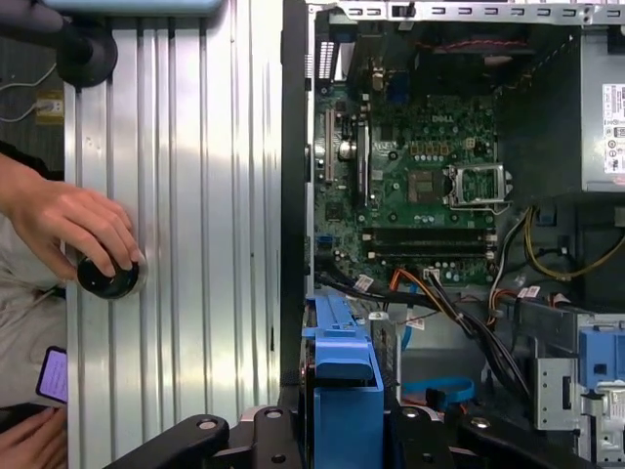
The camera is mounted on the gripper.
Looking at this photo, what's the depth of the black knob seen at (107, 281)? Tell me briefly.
43.0 cm.
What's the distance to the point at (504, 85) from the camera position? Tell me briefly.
I'd say 45.3 cm.
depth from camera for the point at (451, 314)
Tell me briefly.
41.2 cm from the camera.
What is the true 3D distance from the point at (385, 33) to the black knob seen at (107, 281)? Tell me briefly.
Estimated: 38.2 cm.
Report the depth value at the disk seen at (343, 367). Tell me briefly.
It's roughly 12.0 cm from the lens.
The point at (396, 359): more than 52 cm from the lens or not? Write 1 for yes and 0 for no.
0
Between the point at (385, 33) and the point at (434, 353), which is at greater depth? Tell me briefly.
The point at (434, 353) is farther.
